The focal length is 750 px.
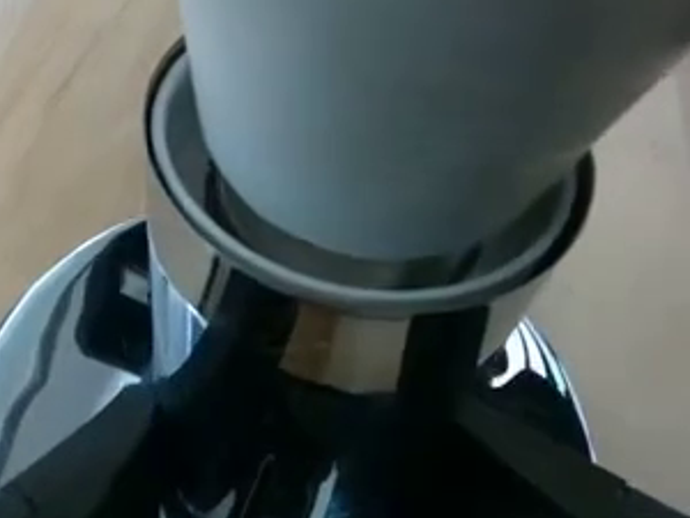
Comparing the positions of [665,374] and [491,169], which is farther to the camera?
[665,374]

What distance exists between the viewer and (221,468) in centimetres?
8.6

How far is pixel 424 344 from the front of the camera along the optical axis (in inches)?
2.77

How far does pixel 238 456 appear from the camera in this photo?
0.083 metres

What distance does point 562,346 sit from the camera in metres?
0.159

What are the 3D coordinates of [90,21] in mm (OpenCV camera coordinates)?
(-68, -64, 195)

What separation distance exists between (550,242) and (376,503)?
0.041 meters

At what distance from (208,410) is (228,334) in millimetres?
15

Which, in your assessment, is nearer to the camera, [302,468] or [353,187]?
[353,187]

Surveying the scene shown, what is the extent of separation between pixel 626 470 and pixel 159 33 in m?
0.151

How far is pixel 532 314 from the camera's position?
16.2cm

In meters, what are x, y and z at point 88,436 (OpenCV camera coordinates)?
(-0.030, 0.020, 0.082)

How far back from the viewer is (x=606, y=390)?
154 millimetres

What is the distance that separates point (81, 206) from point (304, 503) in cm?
9.4

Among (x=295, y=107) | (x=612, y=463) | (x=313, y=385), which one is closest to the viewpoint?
(x=295, y=107)

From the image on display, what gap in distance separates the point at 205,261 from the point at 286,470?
0.097 feet

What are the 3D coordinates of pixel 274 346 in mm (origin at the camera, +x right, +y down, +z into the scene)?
(-7, 8, 70)

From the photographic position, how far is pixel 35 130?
0.166m

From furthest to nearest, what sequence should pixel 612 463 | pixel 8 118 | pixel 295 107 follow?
pixel 8 118 → pixel 612 463 → pixel 295 107

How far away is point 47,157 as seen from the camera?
0.529 ft

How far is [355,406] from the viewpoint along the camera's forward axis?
0.249ft

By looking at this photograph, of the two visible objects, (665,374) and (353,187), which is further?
(665,374)
